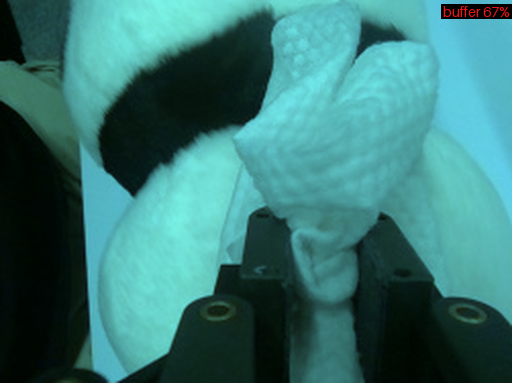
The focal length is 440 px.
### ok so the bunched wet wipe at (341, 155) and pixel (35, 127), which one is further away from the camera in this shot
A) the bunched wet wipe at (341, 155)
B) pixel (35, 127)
B

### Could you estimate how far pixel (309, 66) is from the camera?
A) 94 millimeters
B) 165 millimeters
A

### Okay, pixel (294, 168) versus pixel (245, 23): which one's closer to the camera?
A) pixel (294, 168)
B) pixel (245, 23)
A

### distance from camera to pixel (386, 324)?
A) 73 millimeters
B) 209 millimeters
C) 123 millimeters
A

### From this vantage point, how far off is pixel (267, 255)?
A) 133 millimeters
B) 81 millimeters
B

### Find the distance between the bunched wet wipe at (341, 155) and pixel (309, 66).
22 millimeters

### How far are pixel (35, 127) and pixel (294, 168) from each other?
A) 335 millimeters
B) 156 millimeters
A

